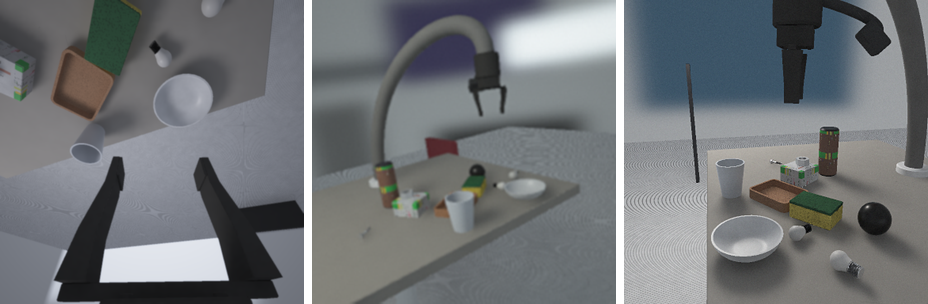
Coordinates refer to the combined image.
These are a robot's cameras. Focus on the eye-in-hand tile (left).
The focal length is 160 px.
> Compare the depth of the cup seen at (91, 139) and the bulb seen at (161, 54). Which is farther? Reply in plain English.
The cup, it's more distant.
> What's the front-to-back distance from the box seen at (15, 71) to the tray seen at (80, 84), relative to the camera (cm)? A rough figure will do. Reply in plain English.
Estimated 5 centimetres.
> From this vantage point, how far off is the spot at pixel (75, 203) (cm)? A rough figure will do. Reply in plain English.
Roughly 258 centimetres.
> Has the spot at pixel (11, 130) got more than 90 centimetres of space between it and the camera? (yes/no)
No.
